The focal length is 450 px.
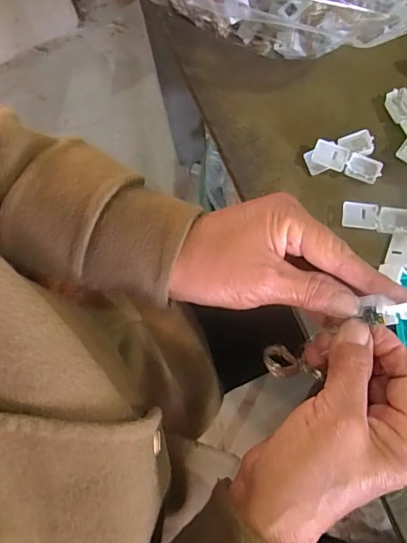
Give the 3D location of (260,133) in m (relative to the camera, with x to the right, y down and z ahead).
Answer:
(0.048, -0.116, 0.375)

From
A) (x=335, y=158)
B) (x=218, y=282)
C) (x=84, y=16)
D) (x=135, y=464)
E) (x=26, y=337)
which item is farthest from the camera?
(x=84, y=16)

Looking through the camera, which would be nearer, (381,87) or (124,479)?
(124,479)

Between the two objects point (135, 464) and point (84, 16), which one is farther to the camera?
point (84, 16)

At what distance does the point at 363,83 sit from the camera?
1.249 feet

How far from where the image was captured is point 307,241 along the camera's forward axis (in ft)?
0.797

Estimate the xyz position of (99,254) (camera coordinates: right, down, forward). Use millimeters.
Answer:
(-59, -10, 258)

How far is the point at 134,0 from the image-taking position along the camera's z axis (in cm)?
119.1

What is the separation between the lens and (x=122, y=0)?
1197 mm

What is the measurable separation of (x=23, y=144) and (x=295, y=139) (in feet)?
0.694

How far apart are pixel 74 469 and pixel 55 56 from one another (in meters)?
1.260

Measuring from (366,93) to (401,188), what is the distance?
0.297 ft

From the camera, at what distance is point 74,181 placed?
0.257 m

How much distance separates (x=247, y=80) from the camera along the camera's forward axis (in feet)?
1.267

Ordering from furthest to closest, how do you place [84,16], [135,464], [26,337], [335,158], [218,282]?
[84,16] → [335,158] → [218,282] → [135,464] → [26,337]

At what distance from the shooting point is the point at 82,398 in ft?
0.671

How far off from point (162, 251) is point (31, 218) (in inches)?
2.97

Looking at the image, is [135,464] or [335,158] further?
[335,158]

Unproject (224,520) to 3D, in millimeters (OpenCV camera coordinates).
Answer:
(11, 125, 228)

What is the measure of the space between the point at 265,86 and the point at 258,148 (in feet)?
0.193

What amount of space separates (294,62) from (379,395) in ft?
0.936

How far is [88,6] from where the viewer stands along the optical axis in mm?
1234

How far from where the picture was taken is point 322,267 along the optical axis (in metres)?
0.248
